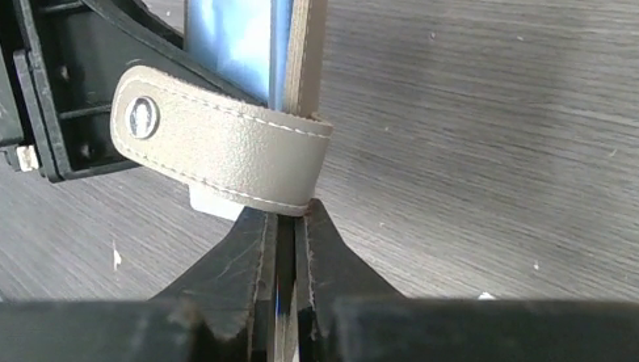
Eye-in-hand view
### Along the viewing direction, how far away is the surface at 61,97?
198mm

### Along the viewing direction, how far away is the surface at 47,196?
494mm

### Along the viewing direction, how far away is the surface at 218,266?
96mm

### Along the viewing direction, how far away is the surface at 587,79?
240mm

